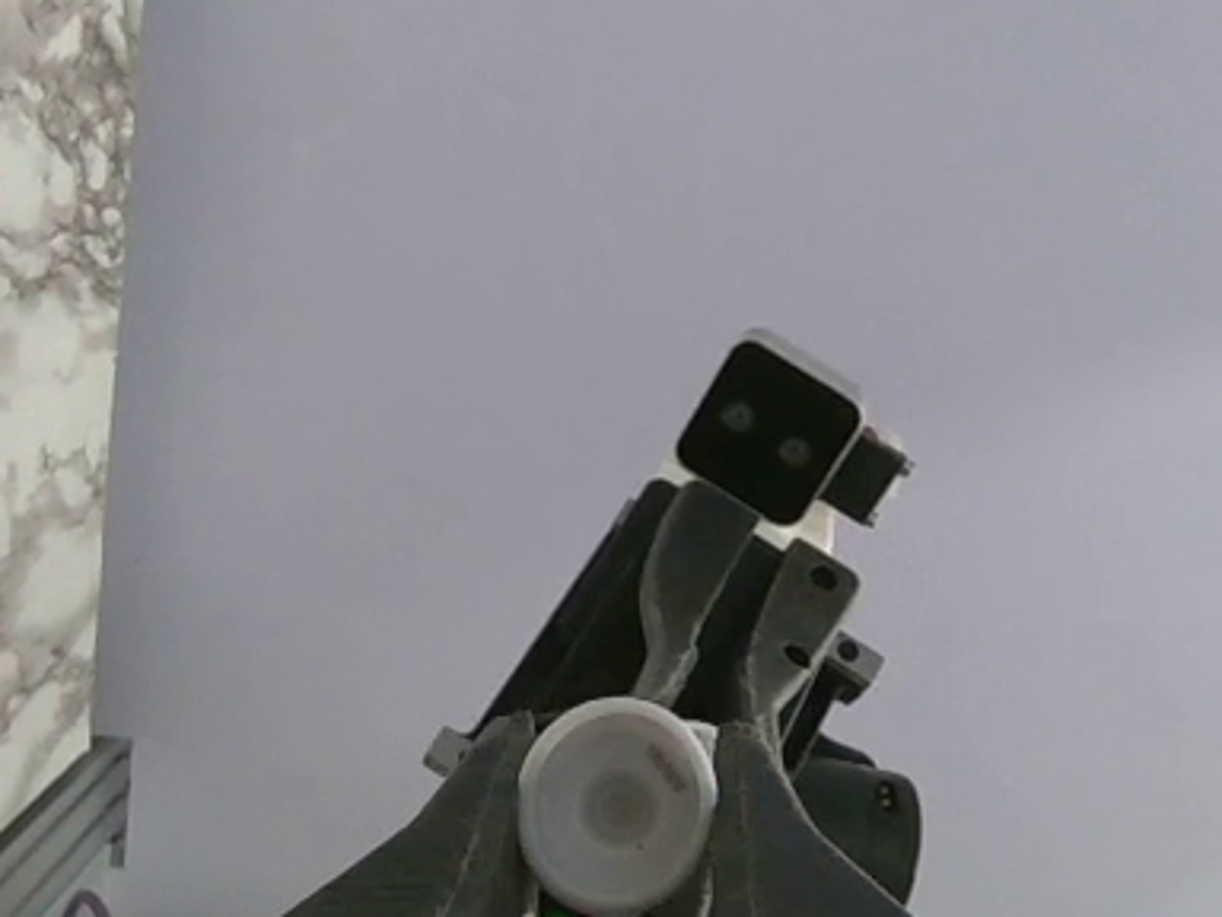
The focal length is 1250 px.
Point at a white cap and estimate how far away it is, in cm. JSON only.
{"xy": [615, 781], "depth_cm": 11.8}
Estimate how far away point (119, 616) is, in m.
0.783
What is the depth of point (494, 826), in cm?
10.8
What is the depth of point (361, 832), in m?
0.830
